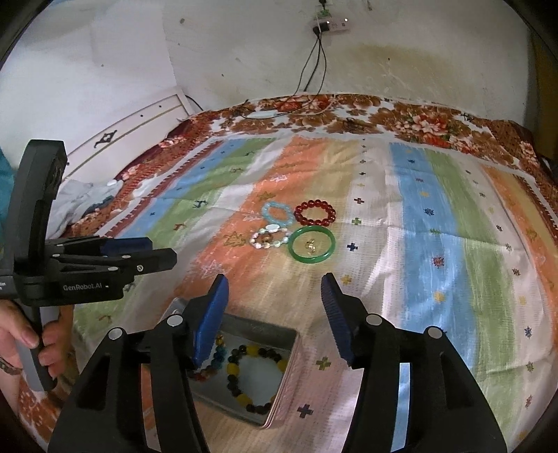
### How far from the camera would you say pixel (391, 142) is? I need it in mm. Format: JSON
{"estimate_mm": 564}

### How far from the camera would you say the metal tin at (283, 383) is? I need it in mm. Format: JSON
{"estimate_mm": 126}

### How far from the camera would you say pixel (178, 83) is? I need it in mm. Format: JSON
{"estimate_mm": 1040}

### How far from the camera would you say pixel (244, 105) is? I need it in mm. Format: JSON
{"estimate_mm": 1008}

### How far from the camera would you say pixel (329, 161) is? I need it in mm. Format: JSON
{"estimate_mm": 519}

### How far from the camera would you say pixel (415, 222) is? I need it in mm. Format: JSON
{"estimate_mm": 312}

